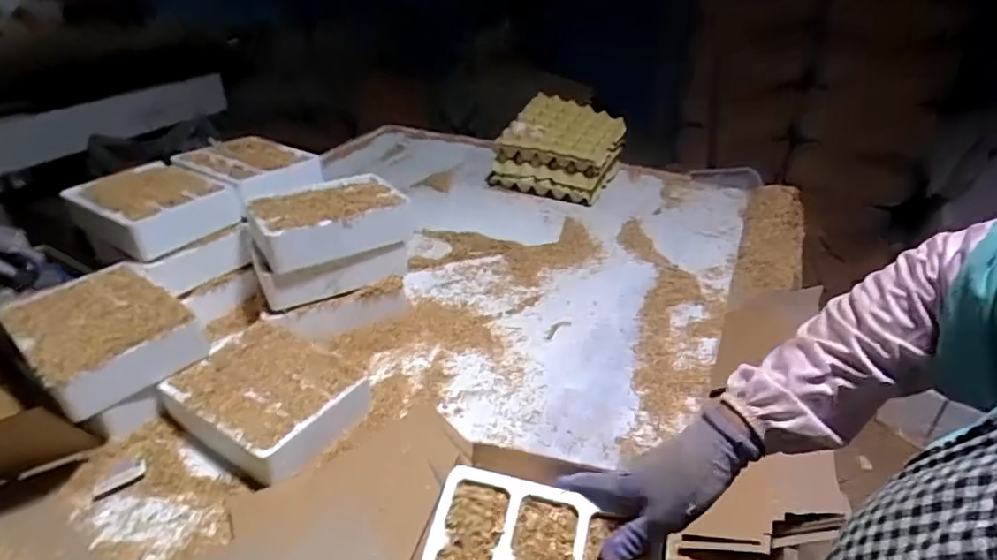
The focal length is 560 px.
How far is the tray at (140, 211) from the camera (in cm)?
98.3
